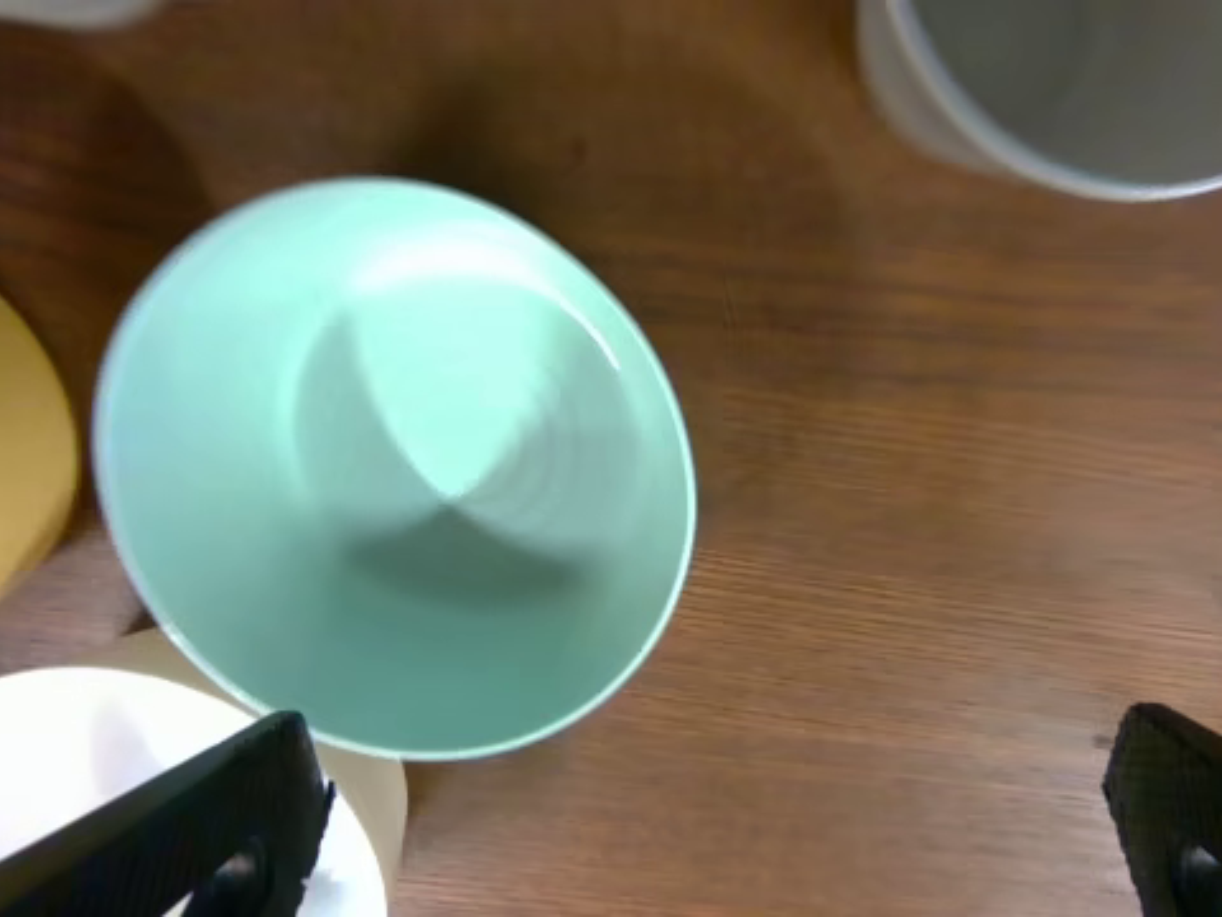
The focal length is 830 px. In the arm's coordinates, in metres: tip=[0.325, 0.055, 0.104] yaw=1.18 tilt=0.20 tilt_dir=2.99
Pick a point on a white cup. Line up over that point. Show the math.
White cup: at (1126, 100)
Spot straight below the gripper: (745, 473)
Gap right in the picture ≈ 0.077 m
Gap up in the picture ≈ 0.086 m
Picture right, in the arm's axes = (cos(yaw), sin(yaw)) = (cos(1.18), sin(1.18)) = (0.381, 0.925)
Picture up, in the arm's axes = (-sin(yaw), cos(yaw)) = (-0.925, 0.381)
Move = gap right × picture right + gap up × picture up = 0.077 × (0.381, 0.925) + 0.086 × (-0.925, 0.381) = (-0.050, 0.104) m
New position = tip + move = (0.325, 0.055) + (-0.050, 0.104) = (0.275, 0.159) m
Distance to move = √((-0.050)² + 0.104²) = 0.115 m
Lined up before moving (within 0.02 m)? 0.115 ≥ 0.02, so no
